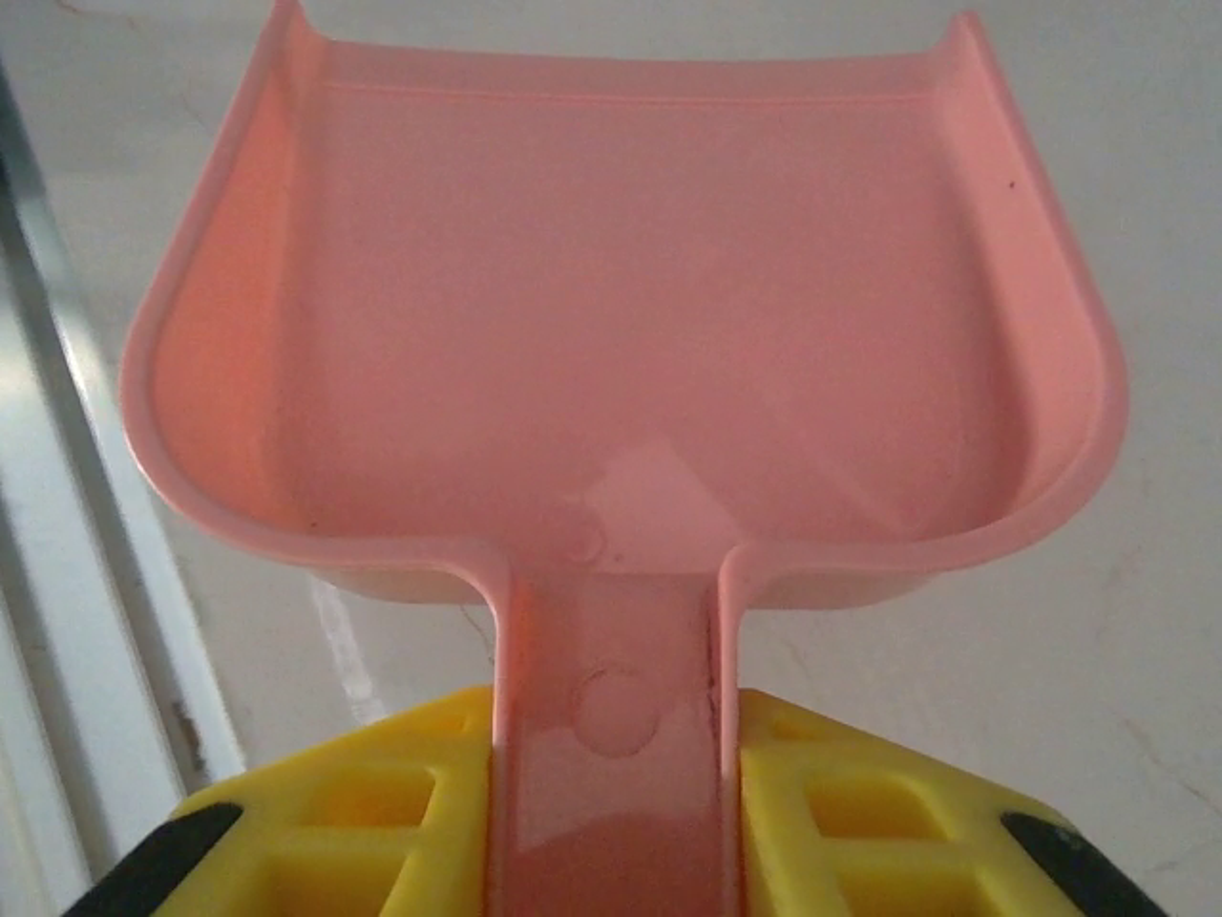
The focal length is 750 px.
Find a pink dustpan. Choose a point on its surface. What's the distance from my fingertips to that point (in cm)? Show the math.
Where the fingertips would meet: at (618, 726), depth ≈ 9.4 cm
Pink dustpan: at (634, 352), depth ≈ 13.5 cm
Ahead = object depth - fingertip depth = 13.5 - 9.4 = 4.1 cm
Right of the fingertips ≈ 0.4 cm
Down from the fingertips ≈ -5.3 cm
Total distance = √(ahead² + right² + down²) = √(4.1² + 0.4² + (-5.3)²) = 6.7 cm
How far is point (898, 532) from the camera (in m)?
0.121
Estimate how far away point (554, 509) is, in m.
0.124
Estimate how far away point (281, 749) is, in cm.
19.6
